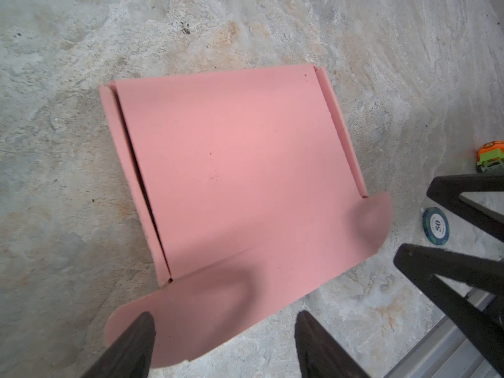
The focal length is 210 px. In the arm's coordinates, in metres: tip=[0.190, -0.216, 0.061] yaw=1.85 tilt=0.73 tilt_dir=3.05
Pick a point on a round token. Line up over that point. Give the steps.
Round token: at (435, 222)
Going straight down, the gripper lands at: (212, 313)
Offset right in the image ~ 0.271 m
Offset up in the image ~ 0.056 m
Image right, in the arm's axes = (cos(yaw), sin(yaw)) = (cos(1.85), sin(1.85)) = (-0.276, 0.961)
Image up, in the arm's axes = (-sin(yaw), cos(yaw)) = (-0.961, -0.276)
Move = offset right * image right + offset up * image up = 0.271 * (-0.276, 0.961) + 0.056 * (-0.961, -0.276) = (-0.129, 0.245) m
Goal = tip + move = (0.190, -0.216) + (-0.129, 0.245) = (0.061, 0.029) m
Length of the move = sqrt((-0.129)**2 + 0.245**2) = 0.277 m
Lined up already (within 0.02 m)? 0.277 >= 0.02, so no
